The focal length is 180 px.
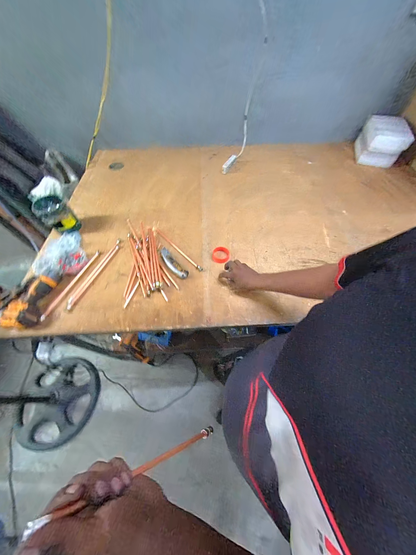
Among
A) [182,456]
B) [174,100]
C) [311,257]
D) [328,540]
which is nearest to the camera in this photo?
[328,540]

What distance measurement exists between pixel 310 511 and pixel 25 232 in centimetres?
207.4

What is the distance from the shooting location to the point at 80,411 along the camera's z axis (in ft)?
3.655

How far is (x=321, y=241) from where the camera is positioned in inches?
30.11

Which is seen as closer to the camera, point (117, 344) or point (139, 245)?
point (139, 245)

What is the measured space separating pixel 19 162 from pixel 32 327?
1076 mm

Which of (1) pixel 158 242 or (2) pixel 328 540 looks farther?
(1) pixel 158 242

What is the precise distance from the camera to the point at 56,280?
2.176ft

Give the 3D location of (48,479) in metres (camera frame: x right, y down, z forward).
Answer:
(-0.838, 1.061, 0.955)

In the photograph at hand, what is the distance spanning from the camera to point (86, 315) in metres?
0.588

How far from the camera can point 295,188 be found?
1.001 metres

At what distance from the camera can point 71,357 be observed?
1.236 meters

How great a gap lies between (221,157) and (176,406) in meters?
1.576

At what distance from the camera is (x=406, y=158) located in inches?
39.07

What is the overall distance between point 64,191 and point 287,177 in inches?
51.72

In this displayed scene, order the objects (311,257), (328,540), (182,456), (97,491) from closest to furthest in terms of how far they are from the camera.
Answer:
(328,540) → (97,491) → (311,257) → (182,456)

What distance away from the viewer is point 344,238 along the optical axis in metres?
0.767

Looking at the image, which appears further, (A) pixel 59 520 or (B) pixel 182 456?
(B) pixel 182 456

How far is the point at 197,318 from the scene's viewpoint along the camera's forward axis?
0.597m

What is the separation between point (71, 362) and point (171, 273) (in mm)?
1128

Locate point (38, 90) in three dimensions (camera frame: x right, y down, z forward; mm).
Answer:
(-833, -918, 893)

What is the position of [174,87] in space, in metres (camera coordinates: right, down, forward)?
(-0.188, -1.075, 1.033)

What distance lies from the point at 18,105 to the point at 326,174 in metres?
1.676
